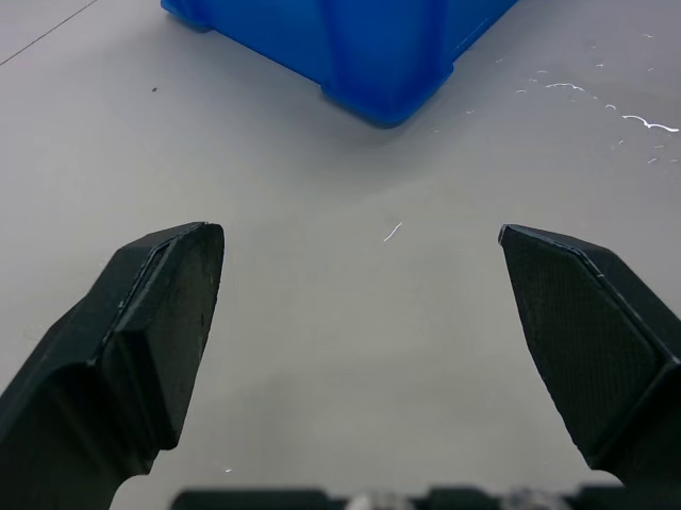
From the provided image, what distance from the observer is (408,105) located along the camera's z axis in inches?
7.50

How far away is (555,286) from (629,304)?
0.016m

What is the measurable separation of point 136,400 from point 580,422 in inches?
2.85

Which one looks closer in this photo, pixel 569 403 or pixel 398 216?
pixel 569 403

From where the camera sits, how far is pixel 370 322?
0.432 ft

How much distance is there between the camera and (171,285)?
0.067 meters

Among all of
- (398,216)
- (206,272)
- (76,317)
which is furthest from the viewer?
(398,216)

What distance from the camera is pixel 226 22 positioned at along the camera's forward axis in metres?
0.235

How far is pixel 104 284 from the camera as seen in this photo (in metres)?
0.063

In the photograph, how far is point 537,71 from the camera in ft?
0.654

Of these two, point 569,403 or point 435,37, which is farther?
point 435,37

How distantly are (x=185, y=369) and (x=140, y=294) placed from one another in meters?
0.018

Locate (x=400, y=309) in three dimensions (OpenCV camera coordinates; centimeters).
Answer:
(1.9, 1.8, 13.2)

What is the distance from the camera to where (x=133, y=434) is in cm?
6.2

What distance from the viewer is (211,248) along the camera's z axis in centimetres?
9.0

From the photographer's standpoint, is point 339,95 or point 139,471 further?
point 339,95

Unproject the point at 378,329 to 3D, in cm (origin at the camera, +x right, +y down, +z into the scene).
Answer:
(1.2, 2.4, 12.9)

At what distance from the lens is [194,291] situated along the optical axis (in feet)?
0.254

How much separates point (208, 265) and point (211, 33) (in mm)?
239

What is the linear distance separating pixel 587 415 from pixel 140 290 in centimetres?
7.5

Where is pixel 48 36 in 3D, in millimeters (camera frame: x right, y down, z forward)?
(-225, -166, 318)

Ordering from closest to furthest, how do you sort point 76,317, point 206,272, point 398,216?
1. point 76,317
2. point 206,272
3. point 398,216

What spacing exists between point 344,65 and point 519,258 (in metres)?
0.131
